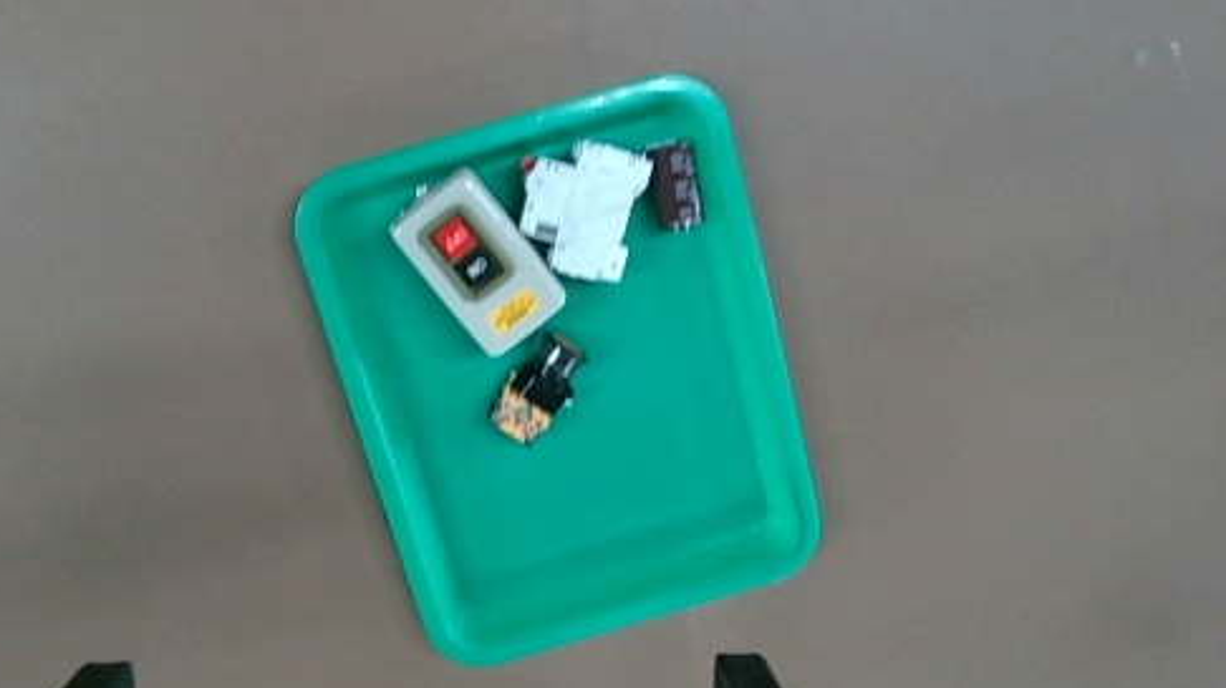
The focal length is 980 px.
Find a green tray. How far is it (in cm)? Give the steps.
Position in the image: (662, 500)
Opposite edges: (496, 124), (638, 619)
Size in the image = √((638 − 496)² + (619 − 124)²) = 515 px
Physical size ≈ 32.9 cm
Distance from the camera = focal length × physical size / size in the image = 980 × 32.9 / 515 = 62.6 cm
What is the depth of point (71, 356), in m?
0.60
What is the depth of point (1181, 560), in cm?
68.1
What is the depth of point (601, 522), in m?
0.64
